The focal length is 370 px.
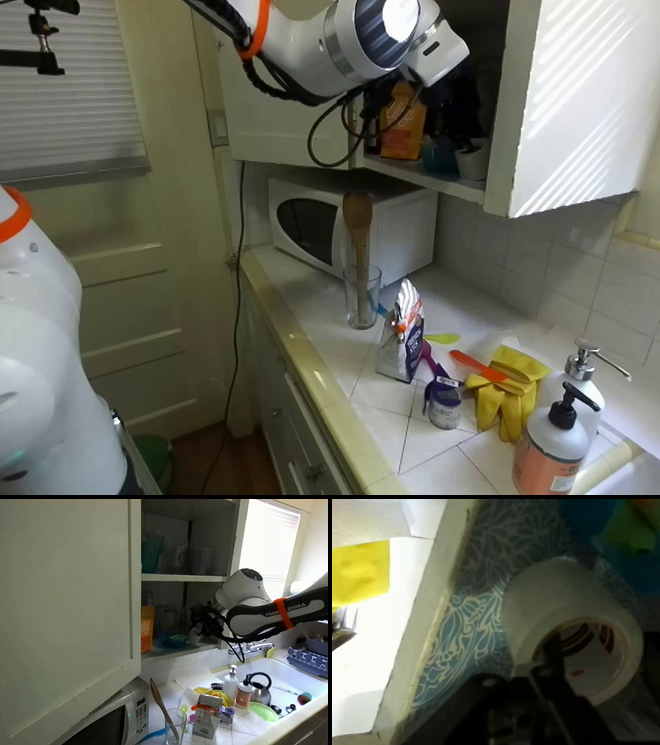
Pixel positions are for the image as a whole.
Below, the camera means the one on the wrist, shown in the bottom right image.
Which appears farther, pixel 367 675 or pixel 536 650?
pixel 367 675

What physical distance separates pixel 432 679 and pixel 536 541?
0.286 ft

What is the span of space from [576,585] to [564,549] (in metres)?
0.038

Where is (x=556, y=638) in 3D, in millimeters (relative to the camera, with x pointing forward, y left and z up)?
(154, -26, -7)

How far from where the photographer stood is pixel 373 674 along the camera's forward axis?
0.641 meters

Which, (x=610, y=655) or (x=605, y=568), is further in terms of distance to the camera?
(x=605, y=568)

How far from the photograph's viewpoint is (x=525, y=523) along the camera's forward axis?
0.174 meters

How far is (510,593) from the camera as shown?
0.182 metres

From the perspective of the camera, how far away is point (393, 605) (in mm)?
591

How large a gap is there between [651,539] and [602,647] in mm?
61

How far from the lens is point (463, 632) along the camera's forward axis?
18.8 cm

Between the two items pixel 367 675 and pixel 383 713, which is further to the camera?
pixel 367 675

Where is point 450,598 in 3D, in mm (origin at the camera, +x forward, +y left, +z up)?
(172, 21, 11)

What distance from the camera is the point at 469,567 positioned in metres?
0.169

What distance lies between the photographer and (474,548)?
0.165m

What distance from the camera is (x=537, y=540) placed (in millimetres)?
185

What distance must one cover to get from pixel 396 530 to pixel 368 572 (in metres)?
0.072
